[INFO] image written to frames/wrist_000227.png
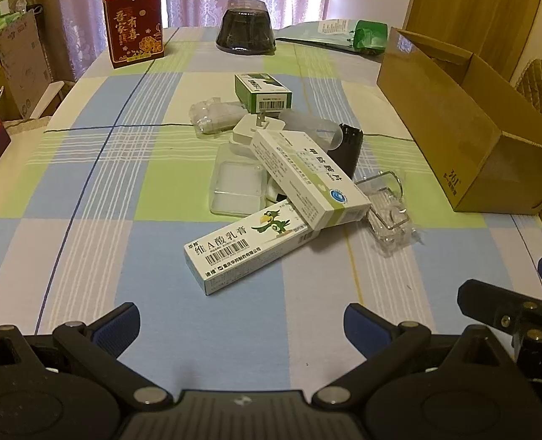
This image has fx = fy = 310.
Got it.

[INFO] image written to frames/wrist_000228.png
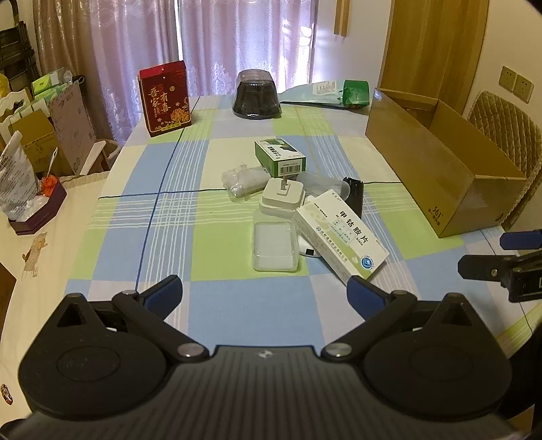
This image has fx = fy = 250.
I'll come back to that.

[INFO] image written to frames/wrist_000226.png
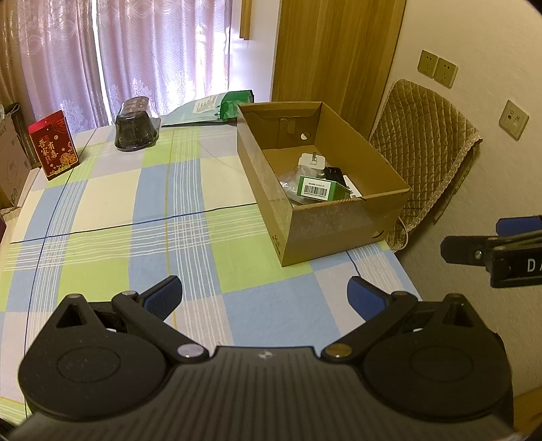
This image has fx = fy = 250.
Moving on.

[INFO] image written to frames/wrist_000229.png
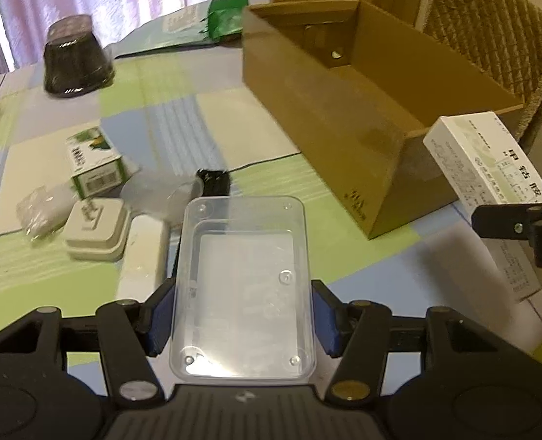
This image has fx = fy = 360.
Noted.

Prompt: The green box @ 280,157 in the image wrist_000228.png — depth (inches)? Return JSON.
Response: {"answer_in": 15.3}

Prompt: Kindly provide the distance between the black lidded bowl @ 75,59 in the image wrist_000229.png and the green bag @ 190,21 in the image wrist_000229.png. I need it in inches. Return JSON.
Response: {"answer_in": 9.1}

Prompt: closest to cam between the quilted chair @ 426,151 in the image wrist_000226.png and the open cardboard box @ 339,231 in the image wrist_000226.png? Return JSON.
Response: {"answer": "open cardboard box"}

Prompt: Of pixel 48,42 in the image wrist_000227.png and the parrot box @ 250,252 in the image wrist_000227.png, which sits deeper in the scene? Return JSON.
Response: {"answer": "pixel 48,42 in the image wrist_000227.png"}

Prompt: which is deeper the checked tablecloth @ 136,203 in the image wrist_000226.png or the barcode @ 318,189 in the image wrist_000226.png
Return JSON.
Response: {"answer": "checked tablecloth"}

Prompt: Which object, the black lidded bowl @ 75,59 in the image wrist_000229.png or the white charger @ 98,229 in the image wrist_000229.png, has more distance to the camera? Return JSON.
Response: {"answer": "black lidded bowl"}

